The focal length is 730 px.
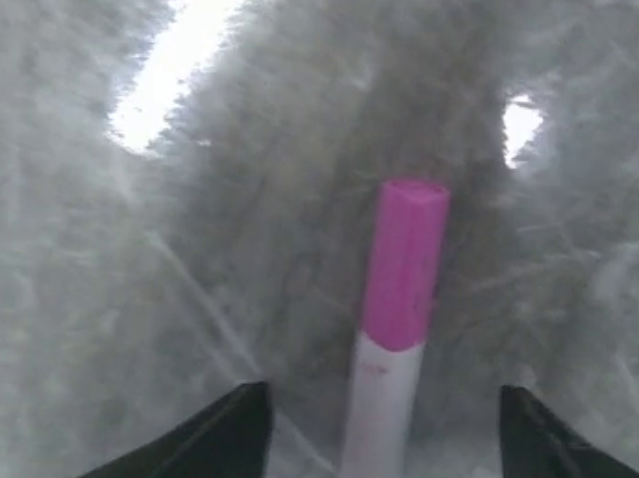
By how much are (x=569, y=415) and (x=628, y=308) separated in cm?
2.8

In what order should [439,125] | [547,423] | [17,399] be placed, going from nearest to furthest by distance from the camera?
1. [547,423]
2. [439,125]
3. [17,399]

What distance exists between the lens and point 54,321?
0.149m

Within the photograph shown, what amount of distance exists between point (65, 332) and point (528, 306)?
0.093m

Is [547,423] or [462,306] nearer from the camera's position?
[547,423]

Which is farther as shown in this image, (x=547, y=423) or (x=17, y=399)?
(x=17, y=399)

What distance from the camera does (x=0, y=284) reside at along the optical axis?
0.147m

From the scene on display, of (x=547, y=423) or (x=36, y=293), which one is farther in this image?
(x=36, y=293)

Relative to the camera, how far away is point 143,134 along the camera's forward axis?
0.136m

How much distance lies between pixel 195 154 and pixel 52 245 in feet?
0.109

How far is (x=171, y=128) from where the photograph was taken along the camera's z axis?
13.6 centimetres

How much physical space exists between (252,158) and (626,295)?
0.258 ft

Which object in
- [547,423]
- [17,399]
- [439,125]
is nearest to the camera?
[547,423]

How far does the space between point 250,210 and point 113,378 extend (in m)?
0.047

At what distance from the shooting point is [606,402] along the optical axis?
0.149 metres

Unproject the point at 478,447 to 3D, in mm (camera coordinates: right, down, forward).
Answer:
(35, 46, 154)

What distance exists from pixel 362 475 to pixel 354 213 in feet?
0.192

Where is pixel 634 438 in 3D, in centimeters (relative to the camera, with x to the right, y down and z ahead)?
(7.0, 4.4, 15.2)

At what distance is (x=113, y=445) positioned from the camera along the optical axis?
6.23 inches

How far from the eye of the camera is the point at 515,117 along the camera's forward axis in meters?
0.132

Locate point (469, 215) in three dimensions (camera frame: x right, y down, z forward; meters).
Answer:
(0.029, -0.004, 0.138)

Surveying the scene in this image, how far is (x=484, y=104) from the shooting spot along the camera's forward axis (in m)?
0.131

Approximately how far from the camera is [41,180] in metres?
0.140
